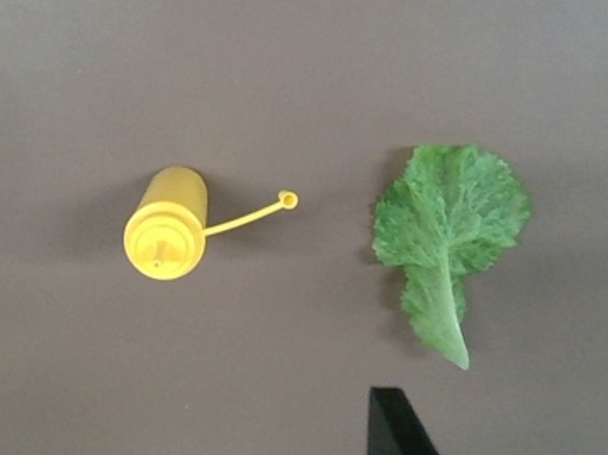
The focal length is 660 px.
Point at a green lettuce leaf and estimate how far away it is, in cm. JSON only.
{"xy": [456, 209], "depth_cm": 50.2}
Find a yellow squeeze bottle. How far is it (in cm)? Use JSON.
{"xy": [165, 231], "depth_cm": 37.5}
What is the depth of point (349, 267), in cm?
53.2
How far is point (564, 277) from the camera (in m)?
0.53
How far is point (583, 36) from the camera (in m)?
0.49
